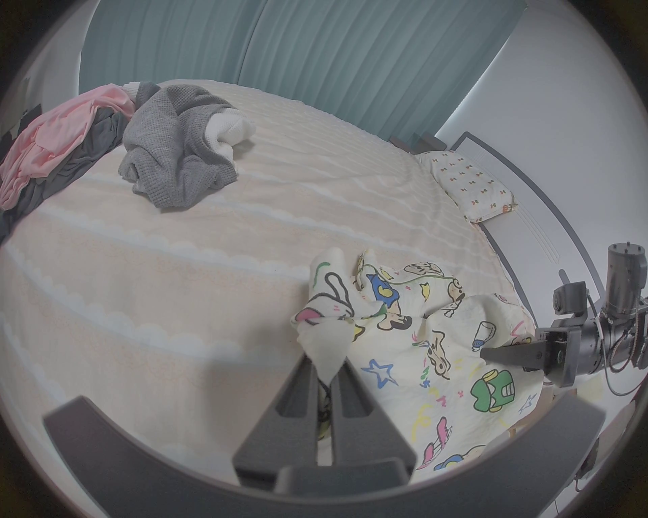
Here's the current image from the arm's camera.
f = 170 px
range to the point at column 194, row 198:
16 centimeters
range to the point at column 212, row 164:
17 centimeters
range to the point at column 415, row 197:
47 centimeters
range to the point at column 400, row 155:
88 centimeters
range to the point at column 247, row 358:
11 centimeters
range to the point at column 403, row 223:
33 centimeters
